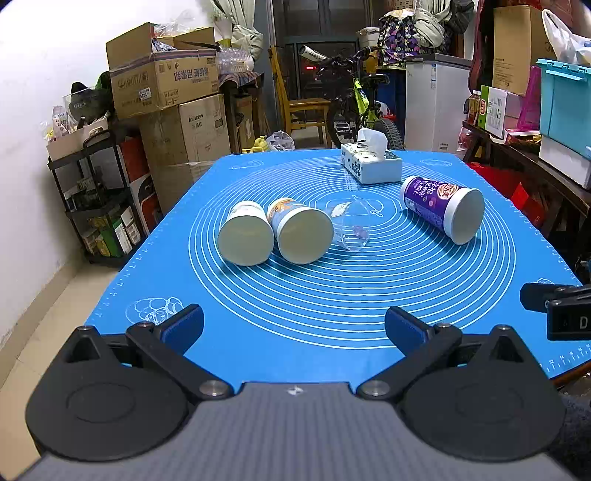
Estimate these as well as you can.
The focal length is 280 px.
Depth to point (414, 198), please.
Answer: 0.378 metres
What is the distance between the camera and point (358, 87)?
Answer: 1.345 metres
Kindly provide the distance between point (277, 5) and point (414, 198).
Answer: 2.929 metres
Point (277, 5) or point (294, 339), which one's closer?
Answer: point (294, 339)
